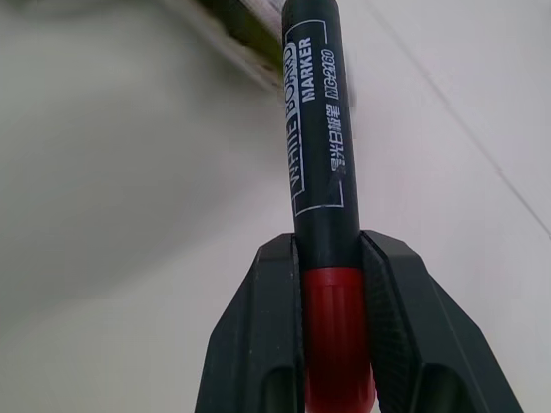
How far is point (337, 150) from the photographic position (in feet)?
0.308

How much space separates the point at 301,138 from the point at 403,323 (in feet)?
0.166

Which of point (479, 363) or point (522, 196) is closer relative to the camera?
point (479, 363)

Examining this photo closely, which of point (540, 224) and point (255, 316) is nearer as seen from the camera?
point (255, 316)

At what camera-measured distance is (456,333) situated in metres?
0.061

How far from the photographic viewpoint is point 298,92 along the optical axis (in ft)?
0.323

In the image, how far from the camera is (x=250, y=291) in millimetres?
71

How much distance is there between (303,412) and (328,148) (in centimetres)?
5.7

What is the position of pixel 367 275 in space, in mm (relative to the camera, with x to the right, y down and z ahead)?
(20, 15, 83)

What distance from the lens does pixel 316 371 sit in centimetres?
7.9

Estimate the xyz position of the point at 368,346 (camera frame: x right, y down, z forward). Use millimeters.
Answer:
(19, 29, 79)

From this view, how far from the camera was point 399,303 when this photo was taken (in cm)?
6.5

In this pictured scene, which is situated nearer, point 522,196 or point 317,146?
point 317,146

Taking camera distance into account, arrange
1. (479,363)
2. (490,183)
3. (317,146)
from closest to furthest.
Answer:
(479,363) → (317,146) → (490,183)

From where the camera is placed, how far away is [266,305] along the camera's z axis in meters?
0.065

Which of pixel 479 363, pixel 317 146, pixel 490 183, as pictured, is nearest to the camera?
pixel 479 363

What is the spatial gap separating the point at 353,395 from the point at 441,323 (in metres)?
0.027

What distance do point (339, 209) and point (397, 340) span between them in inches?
1.36

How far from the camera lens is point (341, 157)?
0.307ft

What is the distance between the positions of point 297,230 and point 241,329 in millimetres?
33

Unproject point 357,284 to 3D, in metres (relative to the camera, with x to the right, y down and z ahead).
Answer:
(0.018, 0.017, 0.083)

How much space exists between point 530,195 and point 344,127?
0.282 m

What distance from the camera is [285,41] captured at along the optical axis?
106 millimetres
